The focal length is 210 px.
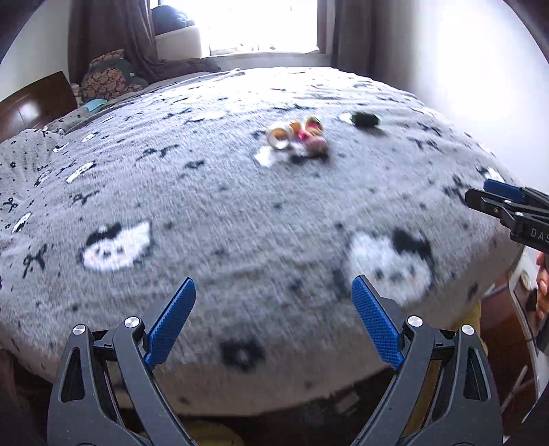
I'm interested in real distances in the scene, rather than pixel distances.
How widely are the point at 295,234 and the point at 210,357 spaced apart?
115 millimetres

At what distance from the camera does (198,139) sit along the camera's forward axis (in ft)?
1.053

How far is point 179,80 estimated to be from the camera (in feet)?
3.526

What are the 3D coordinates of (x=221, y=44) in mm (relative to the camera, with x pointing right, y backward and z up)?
(-460, -1297, 1505)

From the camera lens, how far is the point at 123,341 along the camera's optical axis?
53 millimetres

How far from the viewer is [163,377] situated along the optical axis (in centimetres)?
10.5

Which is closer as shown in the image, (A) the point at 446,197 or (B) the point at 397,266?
(B) the point at 397,266

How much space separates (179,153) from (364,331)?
322 mm

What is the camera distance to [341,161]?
0.840 feet

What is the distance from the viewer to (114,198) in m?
0.218

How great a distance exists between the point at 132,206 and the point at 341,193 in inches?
9.17

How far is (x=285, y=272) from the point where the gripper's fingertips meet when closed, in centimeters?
2.0

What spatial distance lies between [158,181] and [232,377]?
0.231m

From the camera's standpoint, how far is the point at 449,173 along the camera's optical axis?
9.33 inches

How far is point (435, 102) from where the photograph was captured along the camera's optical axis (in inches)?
39.60

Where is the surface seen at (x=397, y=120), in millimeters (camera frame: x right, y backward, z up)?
(283, -392, 233)

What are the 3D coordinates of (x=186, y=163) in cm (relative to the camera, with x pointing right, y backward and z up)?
(-12.0, -26.2, 7.7)

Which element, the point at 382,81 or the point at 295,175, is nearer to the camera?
the point at 295,175

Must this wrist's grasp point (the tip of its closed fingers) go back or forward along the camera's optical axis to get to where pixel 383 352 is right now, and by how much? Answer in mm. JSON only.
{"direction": "back", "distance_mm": 62}

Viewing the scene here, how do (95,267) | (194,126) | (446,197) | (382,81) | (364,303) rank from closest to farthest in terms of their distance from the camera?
(364,303) → (95,267) → (446,197) → (194,126) → (382,81)

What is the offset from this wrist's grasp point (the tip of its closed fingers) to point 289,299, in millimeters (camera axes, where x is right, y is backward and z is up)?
(10, -6, -19)

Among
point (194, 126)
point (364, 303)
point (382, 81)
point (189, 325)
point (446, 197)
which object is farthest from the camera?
point (382, 81)

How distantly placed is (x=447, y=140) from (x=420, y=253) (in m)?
0.413

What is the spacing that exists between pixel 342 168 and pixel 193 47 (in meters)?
1.719

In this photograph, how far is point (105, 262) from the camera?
15.0 centimetres

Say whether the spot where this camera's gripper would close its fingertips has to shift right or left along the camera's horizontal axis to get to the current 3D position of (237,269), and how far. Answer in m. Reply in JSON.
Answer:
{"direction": "left", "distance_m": 0.027}

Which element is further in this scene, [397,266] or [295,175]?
[295,175]
